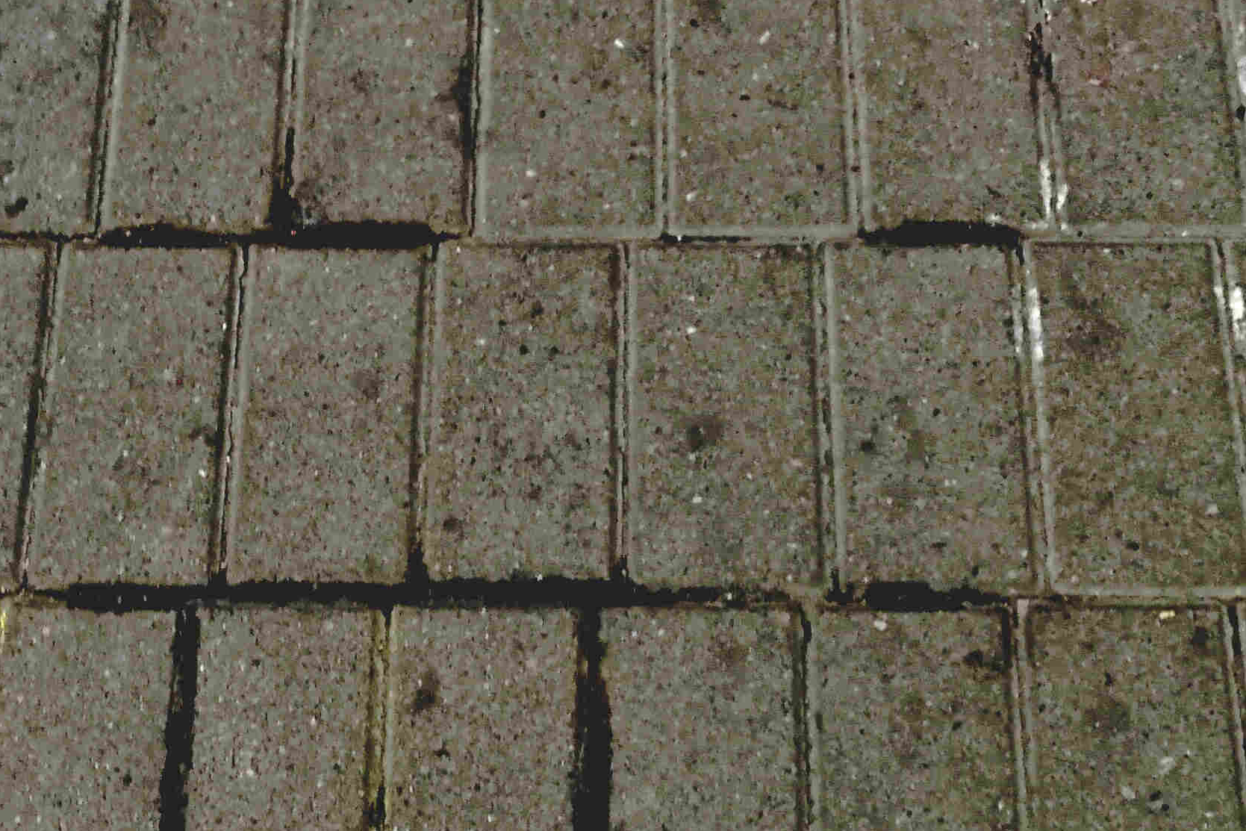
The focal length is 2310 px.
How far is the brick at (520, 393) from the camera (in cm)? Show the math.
Edges: (522, 252), (518, 575)
Physical span ≈ 17.1 cm
Apparent span = √((522 - 518)² + (575 - 252)²) = 323 px
Depth = focal length · physical span / apparent span = 2310 · 17.1 / 323 = 122.3 cm
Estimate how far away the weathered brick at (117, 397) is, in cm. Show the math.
Edges: (141, 250), (115, 580)
Physical span ≈ 18.1 cm
Apparent span = √((141 - 115)² + (580 - 250)²) = 331 px
Depth = focal length · physical span / apparent span = 2310 · 18.1 / 331 = 126.3 cm
